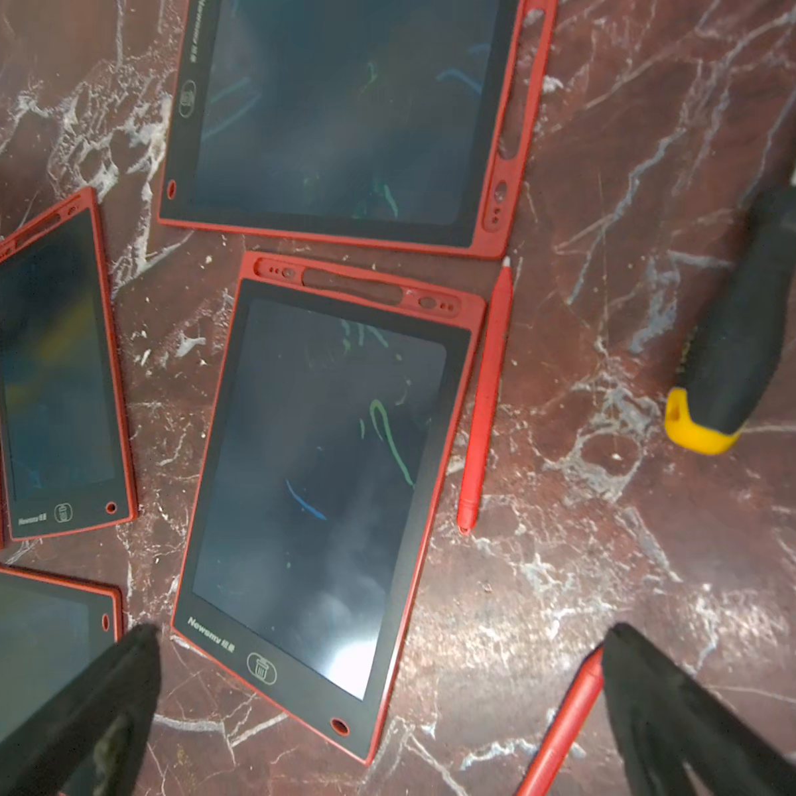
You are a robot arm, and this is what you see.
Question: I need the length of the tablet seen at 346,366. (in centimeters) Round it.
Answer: About 23 cm.

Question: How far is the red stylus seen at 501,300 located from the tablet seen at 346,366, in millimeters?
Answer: About 82 mm.

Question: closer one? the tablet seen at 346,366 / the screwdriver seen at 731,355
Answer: The screwdriver.

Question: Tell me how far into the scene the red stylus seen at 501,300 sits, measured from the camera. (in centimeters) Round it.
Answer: About 20 cm.

